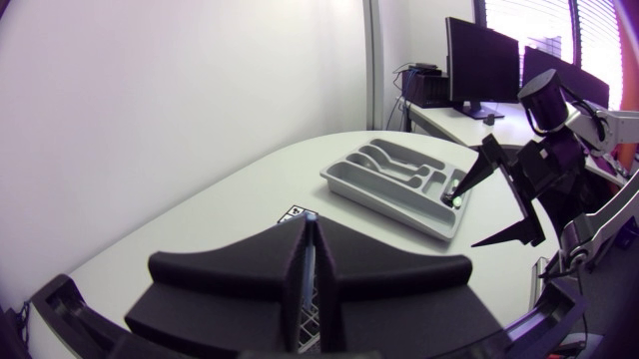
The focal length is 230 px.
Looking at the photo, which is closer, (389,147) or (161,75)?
(161,75)

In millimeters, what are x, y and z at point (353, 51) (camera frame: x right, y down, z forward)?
(233, -592, 1084)

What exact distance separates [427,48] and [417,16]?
1.051ft

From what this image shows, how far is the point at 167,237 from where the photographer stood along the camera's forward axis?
18.44 inches

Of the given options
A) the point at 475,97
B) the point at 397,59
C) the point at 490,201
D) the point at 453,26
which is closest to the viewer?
the point at 490,201

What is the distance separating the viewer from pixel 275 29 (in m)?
0.700

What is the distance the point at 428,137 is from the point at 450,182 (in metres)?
0.363

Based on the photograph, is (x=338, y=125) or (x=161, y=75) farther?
(x=338, y=125)

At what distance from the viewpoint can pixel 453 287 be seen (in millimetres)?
38

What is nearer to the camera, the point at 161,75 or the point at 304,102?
the point at 161,75

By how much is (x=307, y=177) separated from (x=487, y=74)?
45.99 inches

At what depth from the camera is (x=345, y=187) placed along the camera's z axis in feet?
1.729

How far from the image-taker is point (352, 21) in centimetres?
101.1

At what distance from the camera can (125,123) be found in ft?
1.396

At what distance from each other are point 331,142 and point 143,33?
0.743 meters

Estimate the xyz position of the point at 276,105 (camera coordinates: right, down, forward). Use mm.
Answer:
(-125, -213, 811)

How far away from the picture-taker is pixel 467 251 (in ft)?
1.169

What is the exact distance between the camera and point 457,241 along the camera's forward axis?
0.386 metres

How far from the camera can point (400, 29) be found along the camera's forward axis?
1.526m

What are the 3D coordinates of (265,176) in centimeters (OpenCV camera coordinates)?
(-13.9, 4.1, 69.2)

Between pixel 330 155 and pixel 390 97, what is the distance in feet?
3.117

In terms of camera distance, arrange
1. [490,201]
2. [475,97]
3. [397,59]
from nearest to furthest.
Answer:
1. [490,201]
2. [475,97]
3. [397,59]

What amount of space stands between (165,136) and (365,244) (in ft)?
2.071
